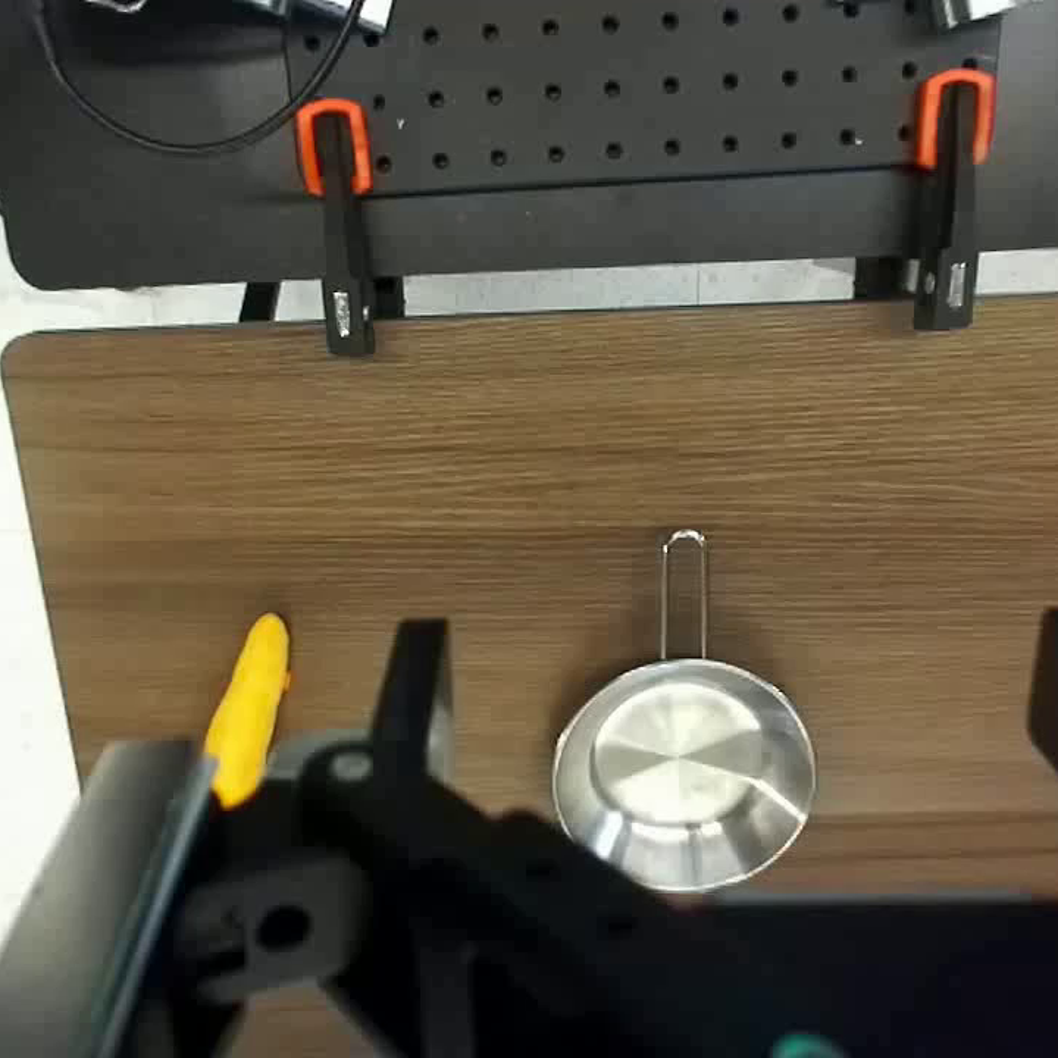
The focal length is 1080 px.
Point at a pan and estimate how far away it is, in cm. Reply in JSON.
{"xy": [685, 772], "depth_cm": 56.8}
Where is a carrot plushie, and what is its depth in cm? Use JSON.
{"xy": [247, 711], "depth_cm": 51.6}
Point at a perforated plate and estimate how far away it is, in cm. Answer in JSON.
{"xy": [644, 119], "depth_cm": 46.7}
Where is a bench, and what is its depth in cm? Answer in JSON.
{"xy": [531, 440], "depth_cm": 52.8}
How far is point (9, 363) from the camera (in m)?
0.523
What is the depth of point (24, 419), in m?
0.529
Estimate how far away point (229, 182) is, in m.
0.488
